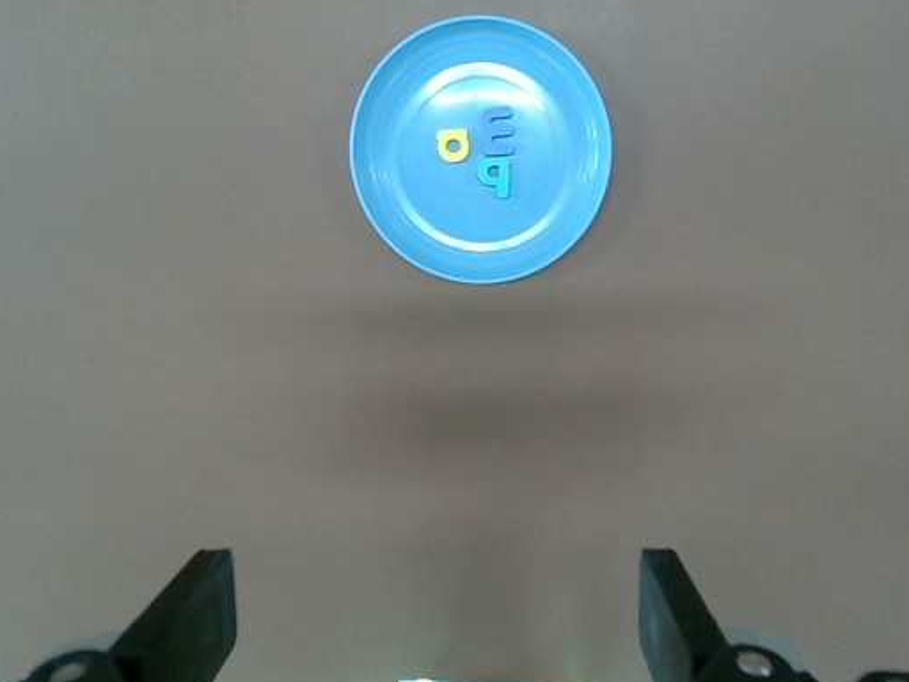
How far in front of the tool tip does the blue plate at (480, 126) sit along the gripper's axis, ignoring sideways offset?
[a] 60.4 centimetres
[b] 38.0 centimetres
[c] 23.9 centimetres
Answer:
b
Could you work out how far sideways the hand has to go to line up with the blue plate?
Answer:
Right: 0.7 centimetres
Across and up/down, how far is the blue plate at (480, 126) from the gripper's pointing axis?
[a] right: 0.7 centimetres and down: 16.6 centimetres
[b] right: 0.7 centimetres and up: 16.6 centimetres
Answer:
b
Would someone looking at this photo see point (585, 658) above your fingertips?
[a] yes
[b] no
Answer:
b
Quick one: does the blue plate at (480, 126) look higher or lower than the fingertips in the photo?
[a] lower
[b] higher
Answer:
b
